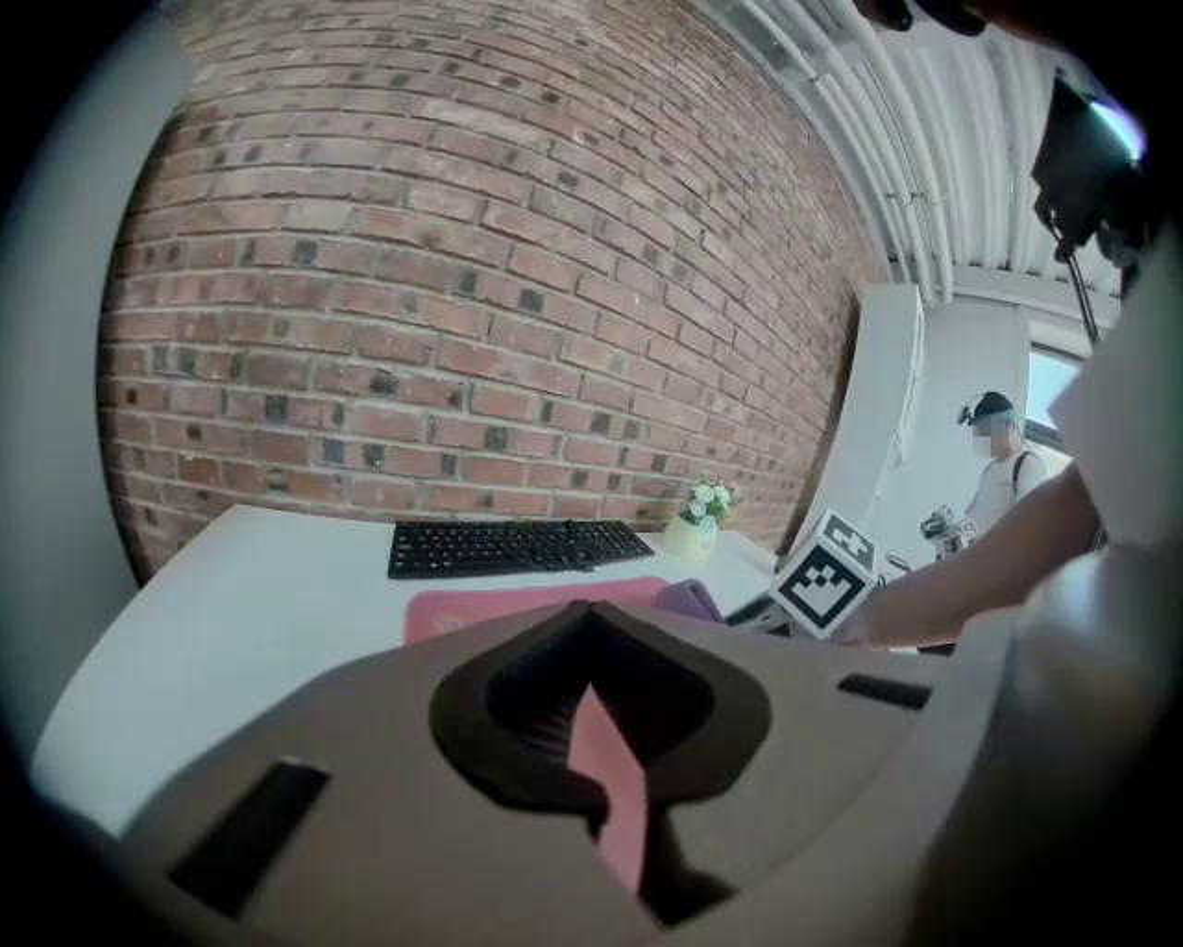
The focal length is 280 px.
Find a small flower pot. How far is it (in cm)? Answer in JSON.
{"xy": [688, 541], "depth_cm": 56.1}
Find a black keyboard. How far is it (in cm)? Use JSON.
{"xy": [426, 550], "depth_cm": 34.7}
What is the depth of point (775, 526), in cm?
109.6
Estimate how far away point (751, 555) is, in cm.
66.6
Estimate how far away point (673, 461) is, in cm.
66.5
